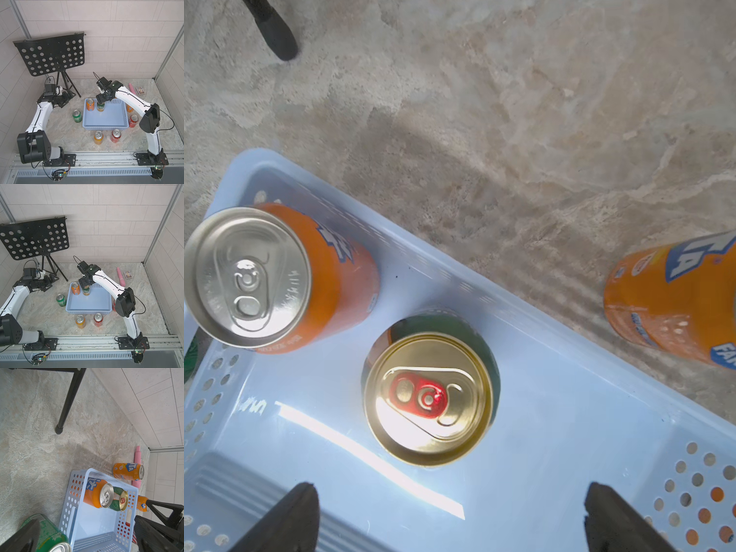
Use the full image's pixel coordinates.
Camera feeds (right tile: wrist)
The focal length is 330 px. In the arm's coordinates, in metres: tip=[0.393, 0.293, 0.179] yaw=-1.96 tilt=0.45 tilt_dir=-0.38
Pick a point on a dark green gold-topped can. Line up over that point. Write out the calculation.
Dark green gold-topped can: at (427, 399)
Spot straight below the gripper: (454, 432)
Error right in the image ≈ -0.012 m
Error up in the image ≈ 0.014 m
Image right, in the arm's axes = (cos(yaw), sin(yaw)) = (cos(-1.96), sin(-1.96)) = (-0.379, -0.925)
Image up, in the arm's axes = (-sin(yaw), cos(yaw)) = (0.925, -0.379)
Move = error right * image right + error up * image up = -0.012 * (-0.379, -0.925) + 0.014 * (0.925, -0.379) = (0.017, 0.006) m
Target = tip + move = (0.393, 0.293) + (0.017, 0.006) = (0.410, 0.299) m
Length of the move = sqrt(0.017^2 + 0.006^2) = 0.018 m
Lined up already (within 0.02 m)? 0.018 < 0.02, so yes
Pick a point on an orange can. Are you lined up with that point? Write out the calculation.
Orange can: at (261, 277)
Spot straight below the gripper: (454, 432)
Error right in the image ≈ -0.083 m
Error up in the image ≈ 0.062 m
Image right, in the arm's axes = (cos(yaw), sin(yaw)) = (cos(-1.96), sin(-1.96)) = (-0.379, -0.925)
Image up, in the arm's axes = (-sin(yaw), cos(yaw)) = (0.925, -0.379)
Move = error right * image right + error up * image up = -0.083 * (-0.379, -0.925) + 0.062 * (0.925, -0.379) = (0.089, 0.053) m
Target = tip + move = (0.393, 0.293) + (0.089, 0.053) = (0.482, 0.346) m
Length of the move = sqrt(0.089^2 + 0.053^2) = 0.104 m
Lined up (within 0.02 m)? 0.104 >= 0.02, so no
